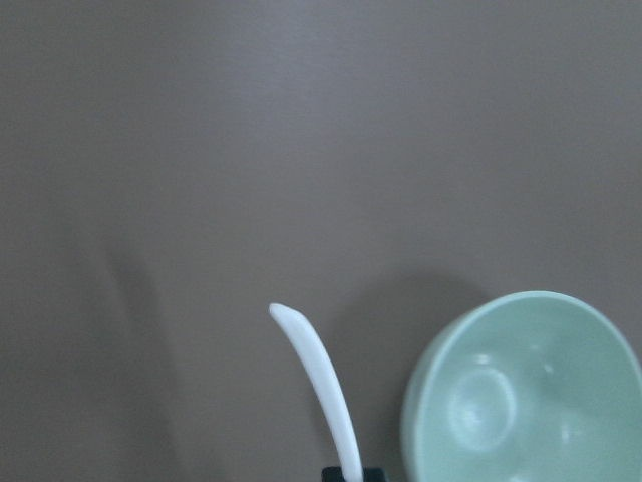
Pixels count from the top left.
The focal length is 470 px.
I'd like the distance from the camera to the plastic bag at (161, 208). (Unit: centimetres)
I can't find the plastic bag in this picture.
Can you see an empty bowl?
Yes
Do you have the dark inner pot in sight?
No
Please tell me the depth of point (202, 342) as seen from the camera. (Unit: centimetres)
Roughly 24.2 centimeters from the viewpoint.
